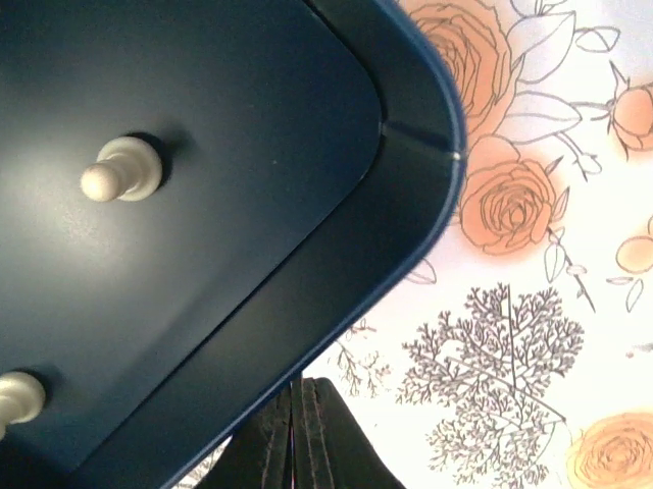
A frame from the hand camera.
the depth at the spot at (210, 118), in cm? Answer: 10.6 cm.
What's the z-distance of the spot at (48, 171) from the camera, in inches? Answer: 4.2 in.
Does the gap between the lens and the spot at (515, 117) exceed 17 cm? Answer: No.
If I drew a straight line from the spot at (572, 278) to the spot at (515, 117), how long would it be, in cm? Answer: 5.2 cm.
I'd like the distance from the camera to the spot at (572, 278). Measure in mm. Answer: 133 mm.
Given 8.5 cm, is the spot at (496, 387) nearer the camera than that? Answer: No.
